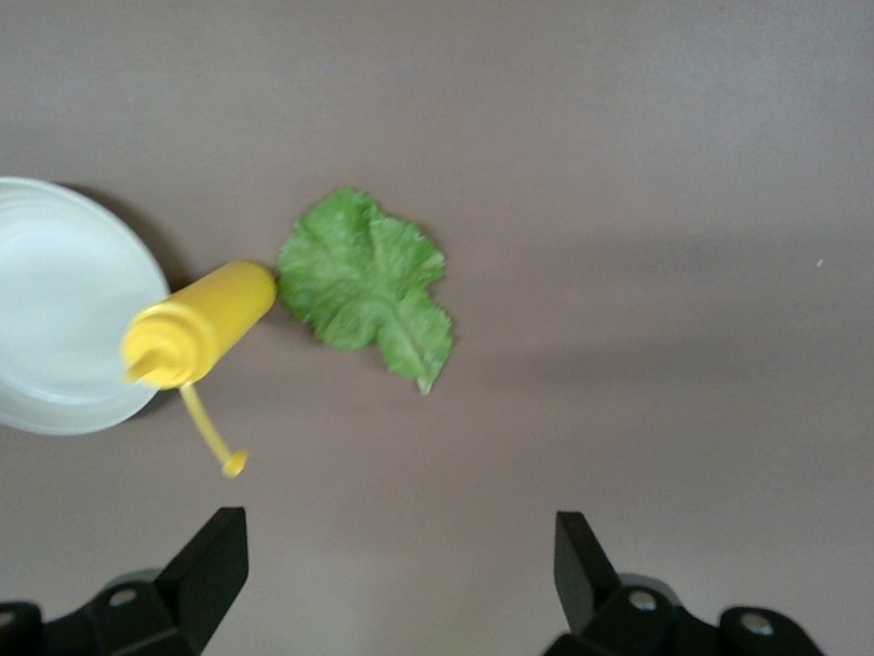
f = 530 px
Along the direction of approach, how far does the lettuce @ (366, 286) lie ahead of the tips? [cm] That'd be 25.1 cm.
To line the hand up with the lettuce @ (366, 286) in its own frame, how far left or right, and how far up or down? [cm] You'd move 4.3 cm to the left and 6.5 cm up.
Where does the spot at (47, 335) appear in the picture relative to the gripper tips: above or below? The spot at (47, 335) appears above the gripper tips in the picture.
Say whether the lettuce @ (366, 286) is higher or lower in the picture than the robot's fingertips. In the picture, the lettuce @ (366, 286) appears higher than the robot's fingertips.
